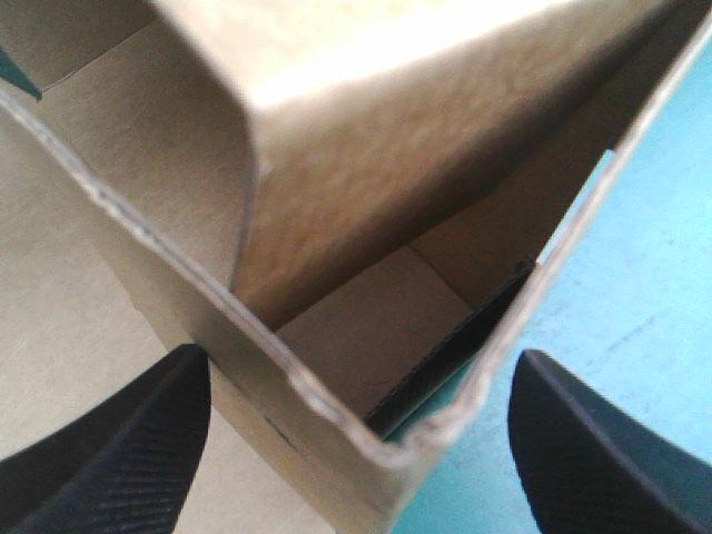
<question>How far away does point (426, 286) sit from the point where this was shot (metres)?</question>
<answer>0.260</answer>
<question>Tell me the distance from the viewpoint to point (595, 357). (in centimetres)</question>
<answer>23.5</answer>
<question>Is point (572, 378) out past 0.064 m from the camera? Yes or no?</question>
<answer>Yes.</answer>
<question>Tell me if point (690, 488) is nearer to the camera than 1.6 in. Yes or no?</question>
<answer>No.</answer>
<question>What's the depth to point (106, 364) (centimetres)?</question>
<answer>25.9</answer>
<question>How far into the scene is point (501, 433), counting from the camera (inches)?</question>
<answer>8.2</answer>
